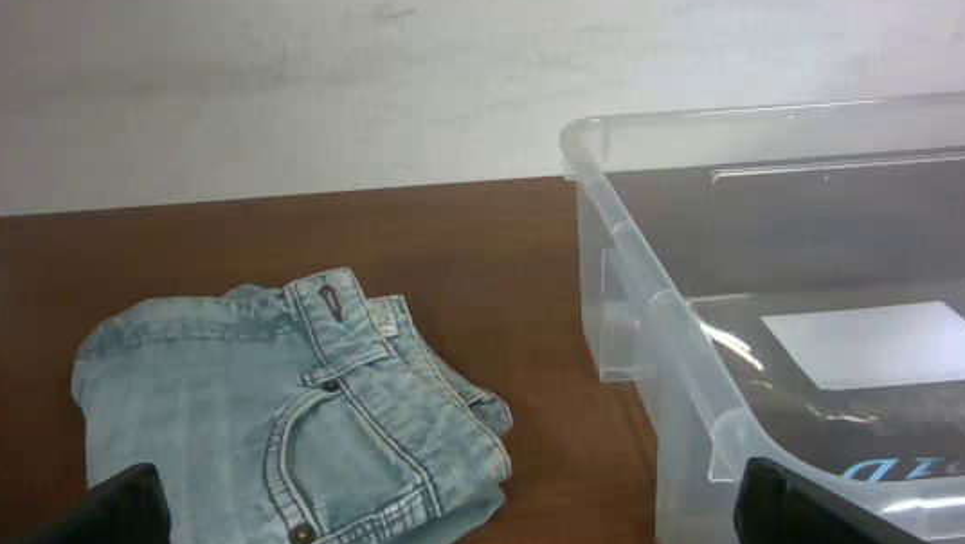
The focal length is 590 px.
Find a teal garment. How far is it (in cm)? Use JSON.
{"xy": [317, 436], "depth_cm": 28.8}
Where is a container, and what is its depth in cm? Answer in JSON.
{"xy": [805, 231], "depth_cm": 38.0}
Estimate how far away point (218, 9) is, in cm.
52.8
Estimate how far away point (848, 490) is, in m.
0.125
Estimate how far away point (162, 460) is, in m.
0.273
